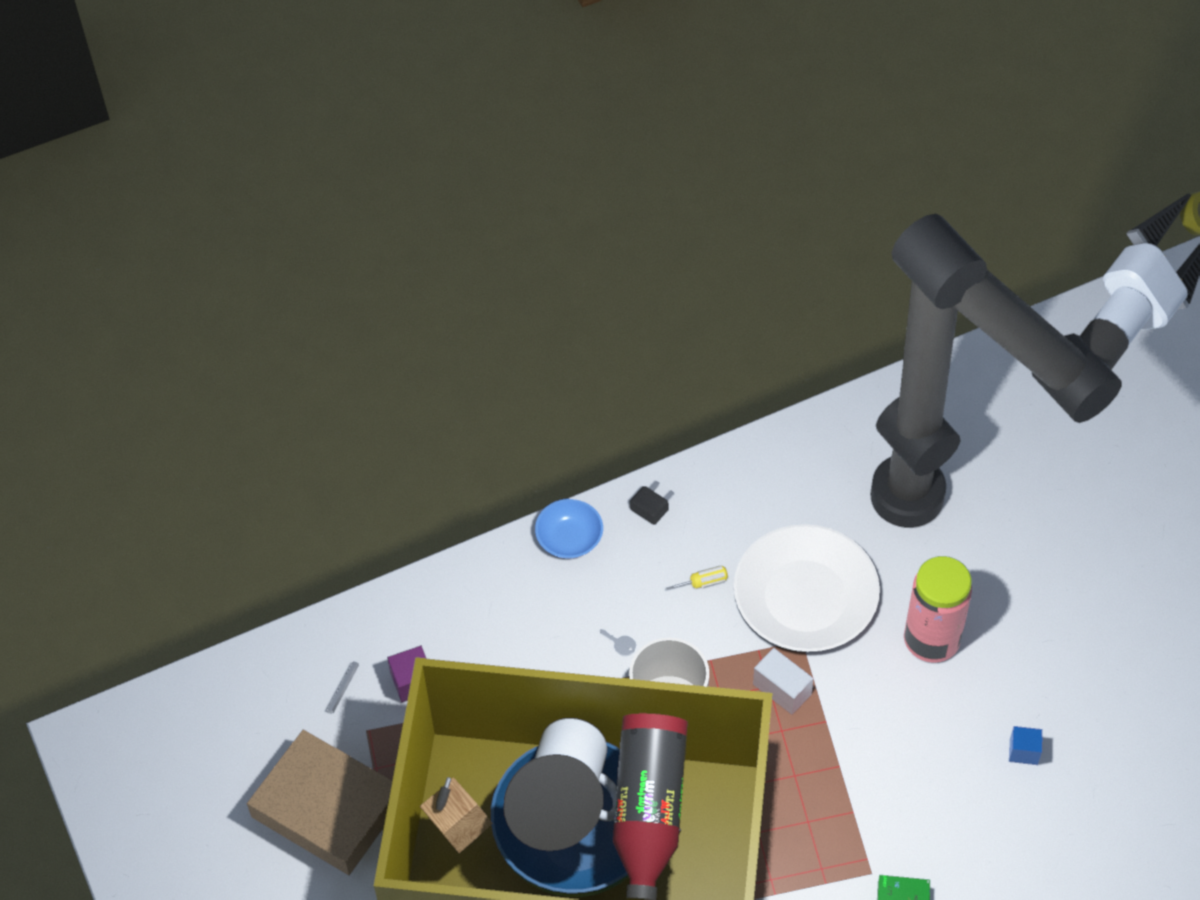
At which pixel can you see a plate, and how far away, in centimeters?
(806, 587), 275.7 centimeters

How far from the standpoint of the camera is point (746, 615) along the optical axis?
106.92 inches

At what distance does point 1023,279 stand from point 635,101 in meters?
0.736

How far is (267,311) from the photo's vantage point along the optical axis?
3.852 meters

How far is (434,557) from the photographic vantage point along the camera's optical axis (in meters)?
2.794

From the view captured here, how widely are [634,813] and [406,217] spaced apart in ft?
5.725

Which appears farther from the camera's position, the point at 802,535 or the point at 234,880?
the point at 802,535

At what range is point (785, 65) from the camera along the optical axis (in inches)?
161.97

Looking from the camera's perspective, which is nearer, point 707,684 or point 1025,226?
point 707,684

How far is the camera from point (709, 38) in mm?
4151

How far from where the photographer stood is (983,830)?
2.595 meters

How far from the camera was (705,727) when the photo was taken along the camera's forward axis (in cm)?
256.8

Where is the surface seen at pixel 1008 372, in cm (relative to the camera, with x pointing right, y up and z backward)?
(50.1, 9.5, -291.9)

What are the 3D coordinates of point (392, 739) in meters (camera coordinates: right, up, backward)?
(-0.232, -0.324, -2.667)

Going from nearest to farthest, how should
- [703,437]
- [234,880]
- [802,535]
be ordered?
[234,880] → [802,535] → [703,437]

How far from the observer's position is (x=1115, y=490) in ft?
9.269

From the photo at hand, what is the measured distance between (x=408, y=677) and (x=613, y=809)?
296 mm

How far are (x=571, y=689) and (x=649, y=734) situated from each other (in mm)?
128

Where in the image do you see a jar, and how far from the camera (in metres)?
(938, 609), 2.602 metres
